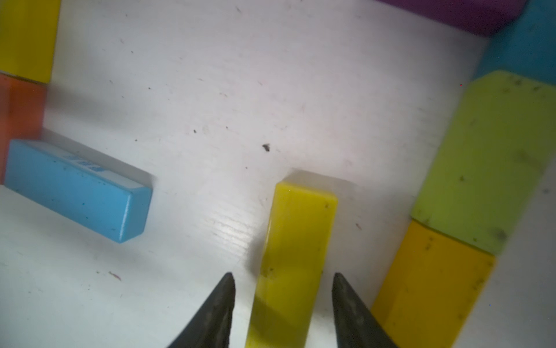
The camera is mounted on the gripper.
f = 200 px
The end effector points straight at the loose yellow block at pixel column 297, row 240 after shifting 0.3 inches right and 0.8 inches up.
Relative to my fingers, the orange-yellow block at pixel column 430, row 286 is on my right.
The axial distance from the jaws to the loose yellow block at pixel column 297, row 240 is 0.3 inches.
